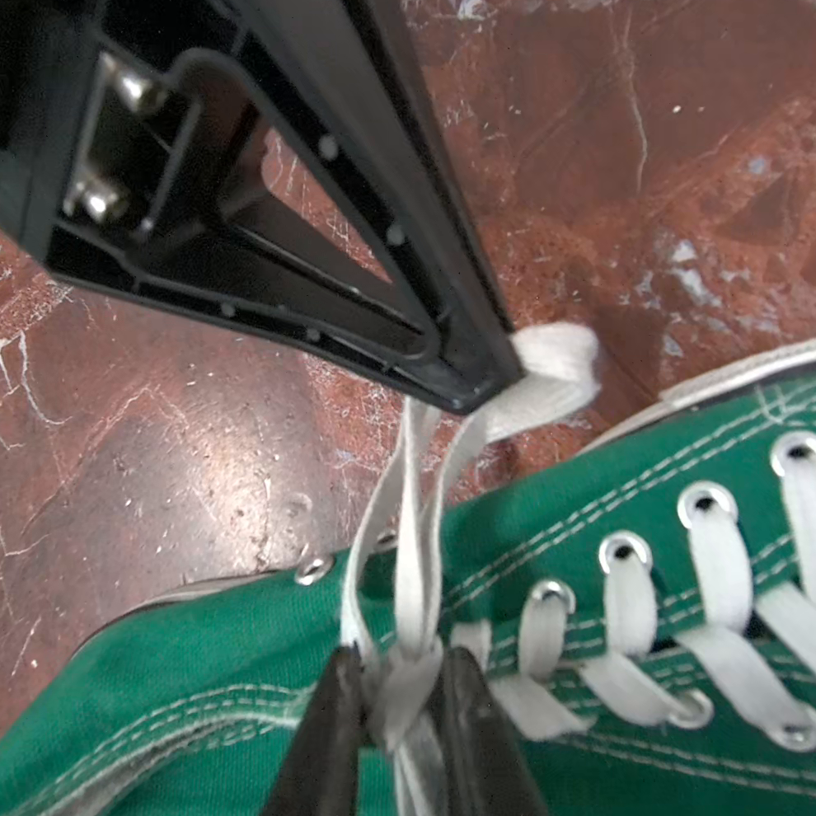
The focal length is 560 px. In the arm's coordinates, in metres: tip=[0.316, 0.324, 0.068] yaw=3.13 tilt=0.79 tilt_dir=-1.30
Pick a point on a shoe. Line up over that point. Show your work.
Shoe: at (735, 627)
Going straight down, the gripper lands at: (388, 673)
Offset right in the image ≈ 0.058 m
Offset up in the image ≈ 0.006 m
Image right, in the arm's axes = (cos(yaw), sin(yaw)) = (cos(3.13), sin(3.13)) = (-1.000, 0.012)
Image up, in the arm's axes = (-sin(yaw), cos(yaw)) = (-0.012, -1.000)
Move = offset right × image right + offset up × image up = 0.058 × (-1.000, 0.012) + 0.006 × (-0.012, -1.000) = (-0.058, -0.005) m
Goal = tip + move = (0.316, 0.324) + (-0.058, -0.005) = (0.258, 0.319) m
Distance to move = √((-0.058)² + (-0.005)²) = 0.058 m
Already lined up (within 0.02 m)? 0.058 ≥ 0.02, so no
